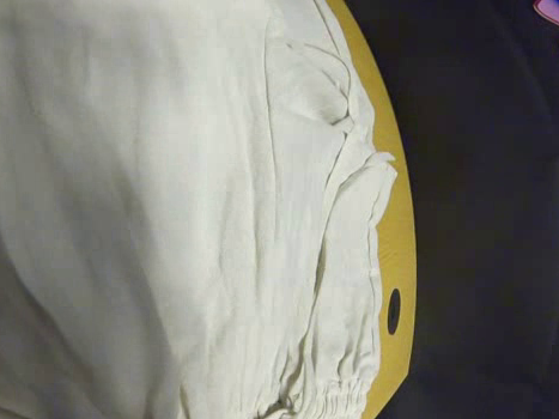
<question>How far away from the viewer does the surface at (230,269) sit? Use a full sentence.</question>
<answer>The camera sees the surface at (230,269) at a depth of 17.9 cm.</answer>
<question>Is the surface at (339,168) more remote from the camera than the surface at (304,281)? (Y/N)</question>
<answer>Y</answer>
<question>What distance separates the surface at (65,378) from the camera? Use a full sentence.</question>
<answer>In this image, the depth of the surface at (65,378) is roughly 9.7 cm.</answer>
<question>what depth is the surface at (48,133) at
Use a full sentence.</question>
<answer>In camera coordinates, the surface at (48,133) has a depth of 11.3 cm.</answer>
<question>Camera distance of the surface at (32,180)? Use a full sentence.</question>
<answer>The distance between the lens and the surface at (32,180) is 10.5 cm.</answer>
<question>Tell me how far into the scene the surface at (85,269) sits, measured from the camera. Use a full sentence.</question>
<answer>The depth of the surface at (85,269) is 11.5 cm.</answer>
